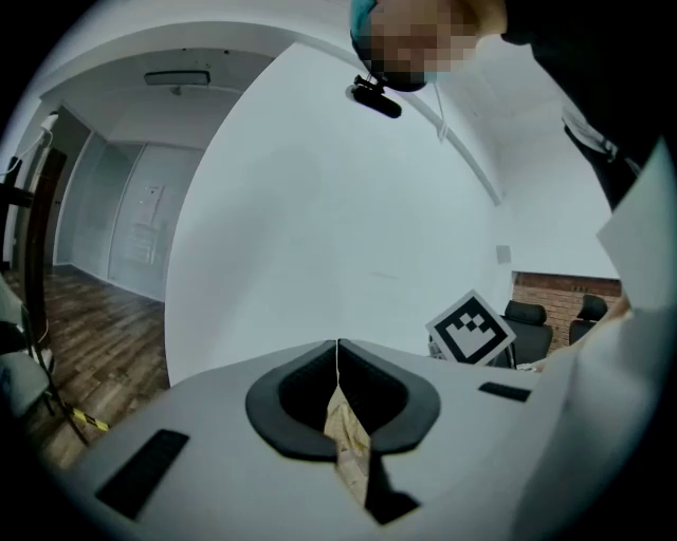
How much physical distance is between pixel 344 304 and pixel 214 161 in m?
0.602

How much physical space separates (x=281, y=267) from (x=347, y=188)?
33.8 centimetres

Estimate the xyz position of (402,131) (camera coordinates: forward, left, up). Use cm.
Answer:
(62.6, -33.3, 67.5)

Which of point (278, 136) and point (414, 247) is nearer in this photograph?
point (278, 136)

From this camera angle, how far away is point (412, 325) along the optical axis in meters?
0.651

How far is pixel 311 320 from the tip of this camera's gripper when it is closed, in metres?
0.393

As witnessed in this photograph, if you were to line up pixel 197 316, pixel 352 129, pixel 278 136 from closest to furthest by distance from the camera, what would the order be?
1. pixel 197 316
2. pixel 278 136
3. pixel 352 129

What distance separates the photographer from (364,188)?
0.536 metres

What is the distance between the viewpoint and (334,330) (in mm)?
507

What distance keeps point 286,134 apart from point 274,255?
39.8 cm

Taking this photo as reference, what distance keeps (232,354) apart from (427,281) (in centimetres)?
81.2

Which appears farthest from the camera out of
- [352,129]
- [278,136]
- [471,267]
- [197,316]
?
[471,267]

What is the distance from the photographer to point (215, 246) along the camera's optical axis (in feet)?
1.208

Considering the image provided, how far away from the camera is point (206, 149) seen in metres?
0.333

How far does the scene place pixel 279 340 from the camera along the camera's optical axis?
17.30 inches

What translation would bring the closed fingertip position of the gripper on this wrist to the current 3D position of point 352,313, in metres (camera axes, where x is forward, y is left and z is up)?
(0.420, -0.049, -0.110)

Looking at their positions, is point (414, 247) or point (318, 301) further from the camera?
point (414, 247)

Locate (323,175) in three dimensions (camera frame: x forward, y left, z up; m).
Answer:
(0.475, 0.041, 0.291)

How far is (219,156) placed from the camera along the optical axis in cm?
35.0

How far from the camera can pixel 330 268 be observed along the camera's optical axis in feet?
1.619

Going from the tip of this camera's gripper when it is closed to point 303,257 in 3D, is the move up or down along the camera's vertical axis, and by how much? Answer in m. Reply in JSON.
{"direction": "up", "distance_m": 0.078}

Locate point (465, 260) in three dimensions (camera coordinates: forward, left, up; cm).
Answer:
(84.6, -82.1, 3.3)

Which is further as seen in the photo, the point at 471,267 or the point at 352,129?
the point at 471,267

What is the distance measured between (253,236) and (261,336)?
289 millimetres

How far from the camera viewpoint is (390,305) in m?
0.595

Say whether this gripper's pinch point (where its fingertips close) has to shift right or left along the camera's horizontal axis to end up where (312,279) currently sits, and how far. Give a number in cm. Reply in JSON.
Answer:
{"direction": "left", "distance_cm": 7.8}

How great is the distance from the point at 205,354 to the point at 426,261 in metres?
0.906
